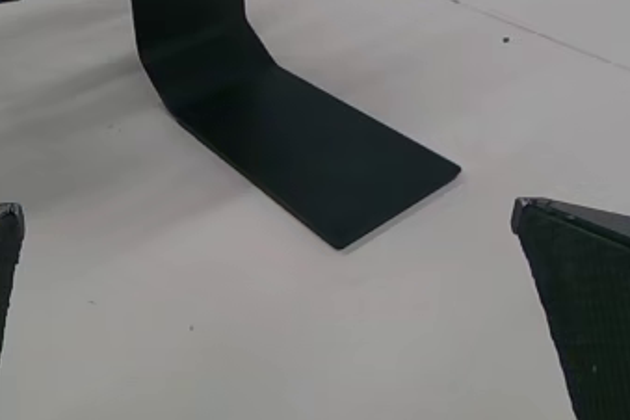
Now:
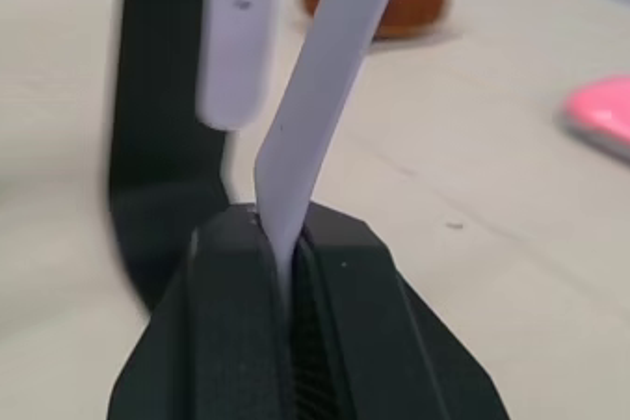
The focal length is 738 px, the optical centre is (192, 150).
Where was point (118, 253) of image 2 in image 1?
[169, 104]
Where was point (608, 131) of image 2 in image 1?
out of view
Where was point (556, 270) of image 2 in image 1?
[613, 63]
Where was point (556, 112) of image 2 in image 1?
out of view
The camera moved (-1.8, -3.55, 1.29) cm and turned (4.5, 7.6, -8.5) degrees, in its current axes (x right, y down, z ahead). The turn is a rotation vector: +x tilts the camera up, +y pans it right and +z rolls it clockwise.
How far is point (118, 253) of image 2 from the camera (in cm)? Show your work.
Match in image 1: (169, 104)
Lens distortion: small
With the camera's turn undone = (169, 104) rotated by (-4.5, -7.6, 8.5) degrees = (73, 151)
Shift in y = 151 - 253 = -102 px
Pixels from centre = 151 - 150 = 1 px
Depth = (focal length · move down - pixels from centre · move ahead) / shift = (738 · (-3.55) - 1 · 1.29) / (-102) = (-2619.9 - 1.29) / (-102) = -2621.19 / (-102) = 25.7 cm
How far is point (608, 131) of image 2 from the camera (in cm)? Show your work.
Match in image 1: out of view, so can't triangulate
Estimated depth ≈ 36.4 cm
